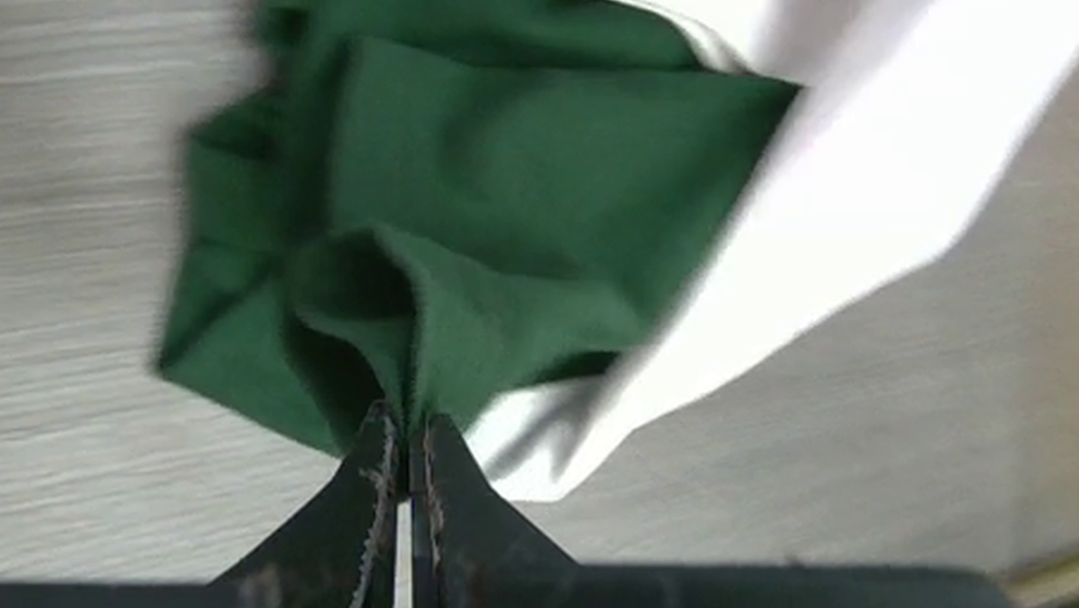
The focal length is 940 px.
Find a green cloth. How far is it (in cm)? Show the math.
Location: (486, 168)
Opposite edges: (272, 53), (686, 283)
Span in the image = sqrt((686 - 272)^2 + (283 - 53)^2) = 474 px
Physical span ≈ 15.2 cm
Depth = focal length * physical span / span in the image = 940 * 15.2 / 474 = 30.1 cm
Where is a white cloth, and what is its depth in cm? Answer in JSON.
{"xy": [864, 216], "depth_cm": 33.0}
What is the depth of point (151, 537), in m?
0.289
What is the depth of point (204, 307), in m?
0.280
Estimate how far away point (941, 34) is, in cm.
31.1
